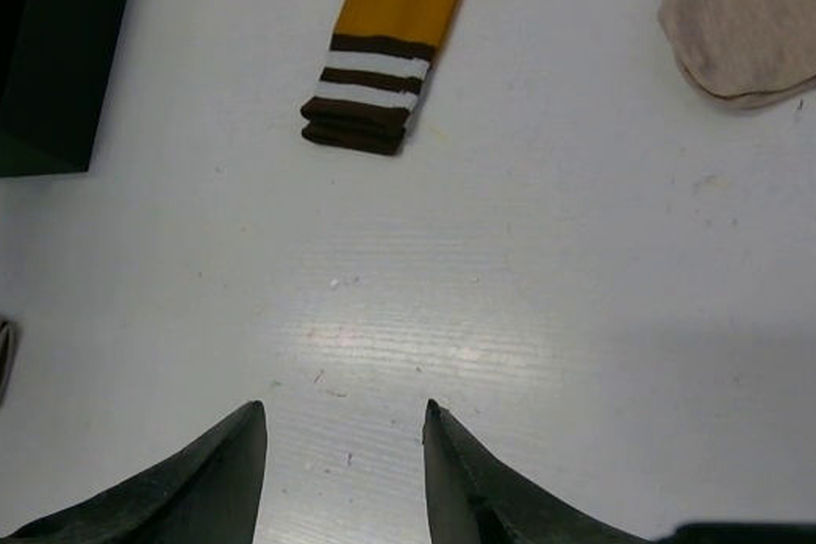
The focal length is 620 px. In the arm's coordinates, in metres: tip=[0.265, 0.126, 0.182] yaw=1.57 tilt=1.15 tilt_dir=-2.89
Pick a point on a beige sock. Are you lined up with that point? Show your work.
Beige sock: at (758, 36)
Where the gripper would land if lowered vertically: (531, 449)
Gap right in the picture ≈ 0.116 m
Gap up in the picture ≈ 0.181 m
Picture right, in the arm's axes = (cos(yaw), sin(yaw)) = (cos(1.57), sin(1.57)) = (0.001, 1.000)
Picture up, in the arm's axes = (-sin(yaw), cos(yaw)) = (-1.000, 0.001)
Move = gap right * picture right + gap up * picture up = 0.116 * (0.001, 1.000) + 0.181 * (-1.000, 0.001) = (-0.181, 0.116) m
Goal = tip + move = (0.265, 0.126) + (-0.181, 0.116) = (0.084, 0.242) m
Length of the move = sqrt((-0.181)^2 + 0.116^2) = 0.215 m
Lined up (within 0.02 m)? 0.215 >= 0.02, so no
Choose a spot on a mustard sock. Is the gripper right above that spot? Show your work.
Mustard sock: at (383, 36)
Where the gripper would land if lowered vertically: (531, 449)
Gap right in the picture ≈ -0.071 m
Gap up in the picture ≈ 0.247 m
Picture right, in the arm's axes = (cos(yaw), sin(yaw)) = (cos(1.57), sin(1.57)) = (0.001, 1.000)
Picture up, in the arm's axes = (-sin(yaw), cos(yaw)) = (-1.000, 0.001)
Move = gap right * picture right + gap up * picture up = -0.071 * (0.001, 1.000) + 0.247 * (-1.000, 0.001) = (-0.247, -0.071) m
Goal = tip + move = (0.265, 0.126) + (-0.247, -0.071) = (0.018, 0.055) m
Length of the move = sqrt((-0.247)^2 + (-0.071)^2) = 0.257 m
Lined up (within 0.02 m)? 0.257 >= 0.02, so no
